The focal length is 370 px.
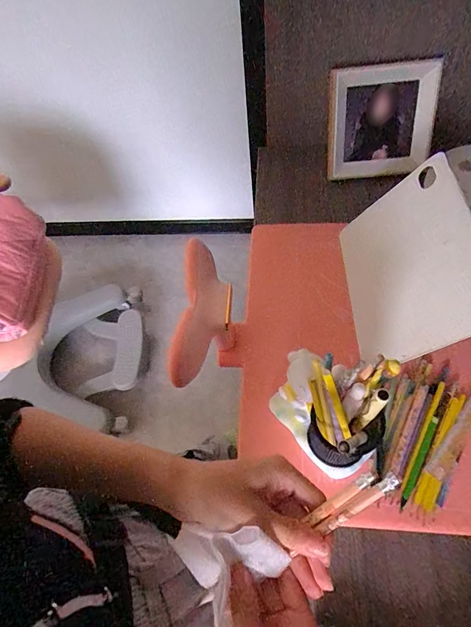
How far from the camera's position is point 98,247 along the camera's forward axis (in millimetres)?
1634

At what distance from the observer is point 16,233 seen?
0.878m

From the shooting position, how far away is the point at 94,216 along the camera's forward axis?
1.736 meters

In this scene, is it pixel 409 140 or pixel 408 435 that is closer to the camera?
pixel 408 435

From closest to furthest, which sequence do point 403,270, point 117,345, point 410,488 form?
1. point 410,488
2. point 403,270
3. point 117,345

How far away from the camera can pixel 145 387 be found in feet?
4.398

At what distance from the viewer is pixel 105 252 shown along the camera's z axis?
64.51 inches

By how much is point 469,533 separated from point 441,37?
71.7 cm

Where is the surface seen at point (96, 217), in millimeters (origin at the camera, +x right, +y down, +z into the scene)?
(-650, -449, 1737)

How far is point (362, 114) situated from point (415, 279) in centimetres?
36.9

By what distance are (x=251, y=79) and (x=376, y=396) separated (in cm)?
66.1

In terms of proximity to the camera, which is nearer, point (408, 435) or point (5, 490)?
point (5, 490)

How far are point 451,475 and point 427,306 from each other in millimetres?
201

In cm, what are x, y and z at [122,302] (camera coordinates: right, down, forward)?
(-42.9, -4.0, 141.7)

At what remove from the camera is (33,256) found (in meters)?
0.900

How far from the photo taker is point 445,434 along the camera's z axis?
45.4 cm

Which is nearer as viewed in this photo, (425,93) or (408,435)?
(408,435)

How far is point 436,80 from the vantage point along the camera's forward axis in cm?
63.8

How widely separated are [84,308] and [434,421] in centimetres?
123.9

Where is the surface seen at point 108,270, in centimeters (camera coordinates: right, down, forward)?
(-54.2, -18.2, 158.6)

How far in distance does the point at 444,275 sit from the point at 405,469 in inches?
9.32

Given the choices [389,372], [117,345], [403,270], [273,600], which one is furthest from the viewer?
[117,345]

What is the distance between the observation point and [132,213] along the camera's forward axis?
5.551 feet
